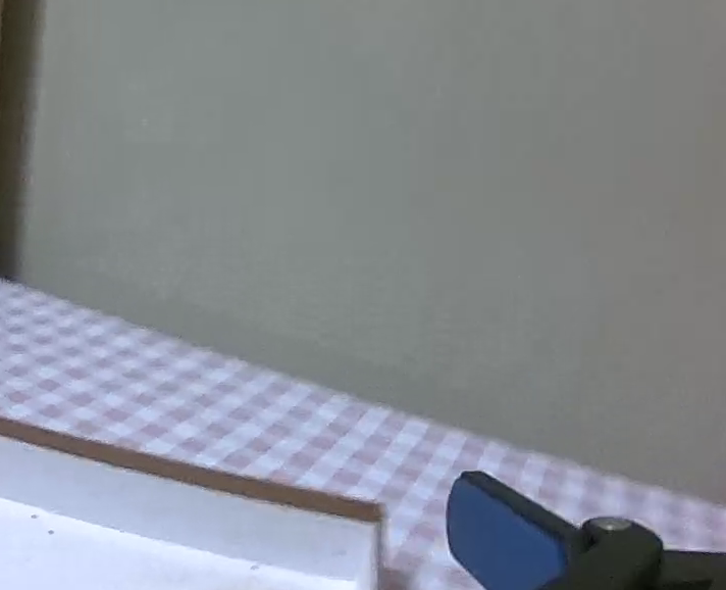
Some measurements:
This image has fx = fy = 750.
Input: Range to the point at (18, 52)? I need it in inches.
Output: 27.0 inches
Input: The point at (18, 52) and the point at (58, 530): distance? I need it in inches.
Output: 21.5 inches
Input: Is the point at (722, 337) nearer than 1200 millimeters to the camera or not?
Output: Yes
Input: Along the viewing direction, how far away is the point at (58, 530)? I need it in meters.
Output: 0.331 meters
